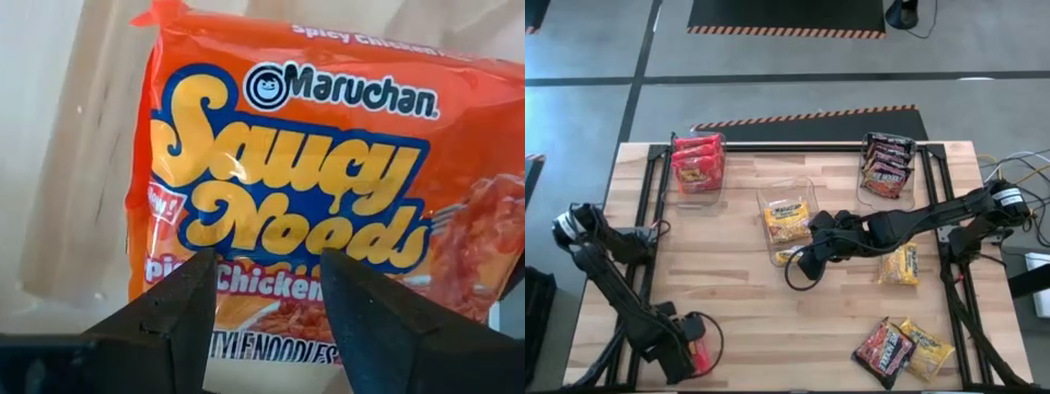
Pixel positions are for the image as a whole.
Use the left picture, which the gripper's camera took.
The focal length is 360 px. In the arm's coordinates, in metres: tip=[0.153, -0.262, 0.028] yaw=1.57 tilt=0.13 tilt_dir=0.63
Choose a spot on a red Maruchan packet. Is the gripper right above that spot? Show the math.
Red Maruchan packet: at (323, 164)
Spot straight below the gripper: (269, 261)
Gap right in the picture: about 0.013 m
Gap up in the picture: about 0.032 m
Picture right, in the arm's axes = (cos(yaw), sin(yaw)) = (cos(1.57), sin(1.57)) = (0.001, 1.000)
Picture up, in the arm's axes = (-sin(yaw), cos(yaw)) = (-1.000, 0.001)
Move = gap right * picture right + gap up * picture up = 0.013 * (0.001, 1.000) + 0.032 * (-1.000, 0.001) = (-0.032, 0.013) m
Goal = tip + move = (0.153, -0.262) + (-0.032, 0.013) = (0.121, -0.249) m
Length of the move = sqrt((-0.032)^2 + 0.013^2) = 0.035 m
Lined up (within 0.02 m)? 0.035 >= 0.02, so no
